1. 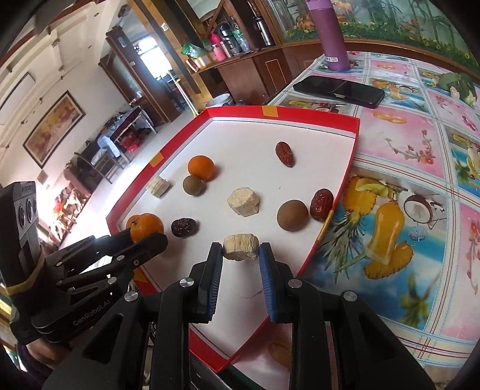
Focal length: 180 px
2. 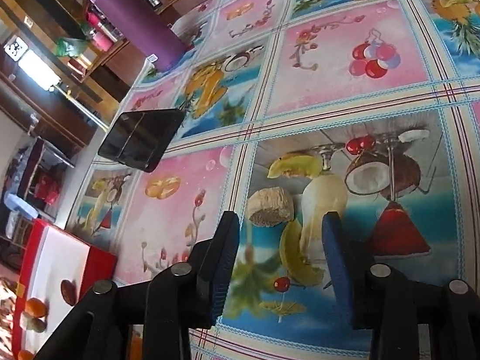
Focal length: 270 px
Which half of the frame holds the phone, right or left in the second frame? left
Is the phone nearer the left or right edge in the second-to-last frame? right
